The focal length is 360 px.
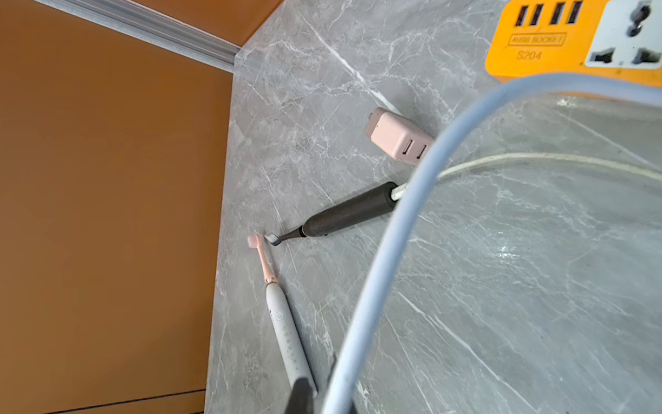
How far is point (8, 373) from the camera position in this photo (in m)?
0.518

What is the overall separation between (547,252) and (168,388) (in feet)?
2.121

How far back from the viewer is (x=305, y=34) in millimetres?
513

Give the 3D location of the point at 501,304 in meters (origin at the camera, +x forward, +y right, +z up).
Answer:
(0.253, 0.115, -0.061)

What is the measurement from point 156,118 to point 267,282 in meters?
0.396

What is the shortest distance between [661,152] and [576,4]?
3.50 inches

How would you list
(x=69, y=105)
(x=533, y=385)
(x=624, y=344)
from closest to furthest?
(x=624, y=344) → (x=533, y=385) → (x=69, y=105)

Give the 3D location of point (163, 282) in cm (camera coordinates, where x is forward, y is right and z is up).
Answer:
(65.2, -30.2, -12.4)

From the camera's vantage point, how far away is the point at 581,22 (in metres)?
0.204

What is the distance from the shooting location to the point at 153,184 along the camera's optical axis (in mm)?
655

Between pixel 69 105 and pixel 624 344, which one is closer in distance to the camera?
pixel 624 344

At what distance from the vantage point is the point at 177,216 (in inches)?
26.63

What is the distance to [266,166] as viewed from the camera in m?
0.559

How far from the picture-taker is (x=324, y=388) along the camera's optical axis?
38.9 cm

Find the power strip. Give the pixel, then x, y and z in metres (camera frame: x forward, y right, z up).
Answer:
(544, 58), at (0.217, 0.127, 0.083)

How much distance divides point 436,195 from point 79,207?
57.3 centimetres

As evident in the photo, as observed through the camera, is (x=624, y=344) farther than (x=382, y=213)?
No

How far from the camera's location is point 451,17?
31.2 cm

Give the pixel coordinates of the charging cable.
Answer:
[374,295]
